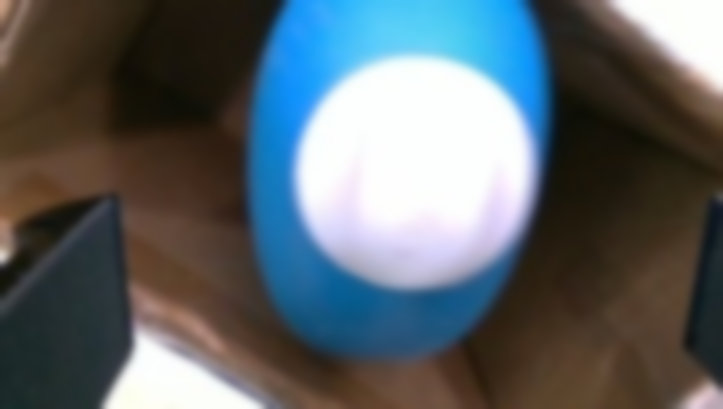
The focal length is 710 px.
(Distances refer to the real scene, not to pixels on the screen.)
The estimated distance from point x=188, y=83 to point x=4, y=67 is 15.8cm.
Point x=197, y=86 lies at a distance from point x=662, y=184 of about 17.6cm.
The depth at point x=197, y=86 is 28.0cm.
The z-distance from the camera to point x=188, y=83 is 27.9cm.
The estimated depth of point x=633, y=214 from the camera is 19.3cm.
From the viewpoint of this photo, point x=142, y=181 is 18.8cm away.
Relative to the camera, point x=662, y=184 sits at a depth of 18.5cm.
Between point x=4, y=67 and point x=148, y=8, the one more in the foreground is point x=4, y=67.
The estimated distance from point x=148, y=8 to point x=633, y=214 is 17.0cm.
